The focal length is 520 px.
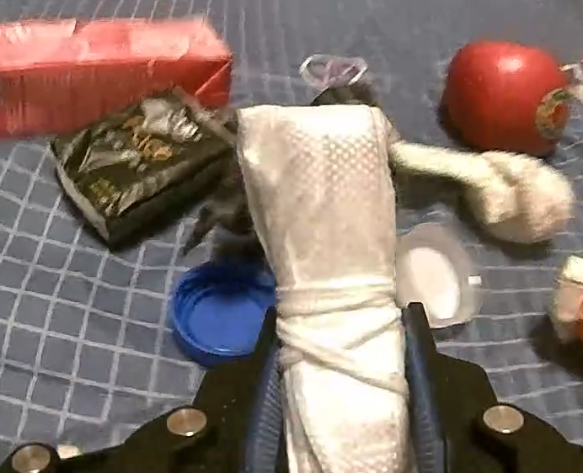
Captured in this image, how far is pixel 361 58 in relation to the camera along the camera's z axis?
1.031 ft

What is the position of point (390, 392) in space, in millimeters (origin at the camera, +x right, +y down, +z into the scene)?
(20, 33, 103)

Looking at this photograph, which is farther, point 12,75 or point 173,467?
point 12,75

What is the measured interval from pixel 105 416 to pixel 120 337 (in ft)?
0.090

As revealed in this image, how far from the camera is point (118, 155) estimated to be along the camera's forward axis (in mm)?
185

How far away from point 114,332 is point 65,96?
0.105m

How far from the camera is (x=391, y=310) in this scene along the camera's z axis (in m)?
0.112

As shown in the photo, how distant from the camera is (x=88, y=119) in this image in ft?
0.685

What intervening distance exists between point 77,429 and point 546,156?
268 mm

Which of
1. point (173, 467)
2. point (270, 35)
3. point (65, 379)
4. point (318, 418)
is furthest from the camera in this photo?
point (270, 35)

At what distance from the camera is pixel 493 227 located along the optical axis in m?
0.210

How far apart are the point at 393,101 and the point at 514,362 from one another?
0.170 metres

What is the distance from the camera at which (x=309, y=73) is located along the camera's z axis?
29.1 cm

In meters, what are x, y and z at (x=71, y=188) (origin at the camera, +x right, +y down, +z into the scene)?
(-0.080, -0.016, 0.176)

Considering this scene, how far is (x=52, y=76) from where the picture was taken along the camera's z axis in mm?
194

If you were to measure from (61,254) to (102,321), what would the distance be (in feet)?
0.101

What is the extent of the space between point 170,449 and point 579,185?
264mm

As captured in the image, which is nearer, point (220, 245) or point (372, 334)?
point (372, 334)

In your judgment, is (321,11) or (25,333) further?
(321,11)

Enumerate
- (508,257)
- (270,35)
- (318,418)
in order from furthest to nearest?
(270,35), (508,257), (318,418)

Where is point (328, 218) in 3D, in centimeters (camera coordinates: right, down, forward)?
(0.8, -0.4, 11.3)

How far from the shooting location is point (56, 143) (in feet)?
0.602

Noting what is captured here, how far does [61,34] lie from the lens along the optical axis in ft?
0.695
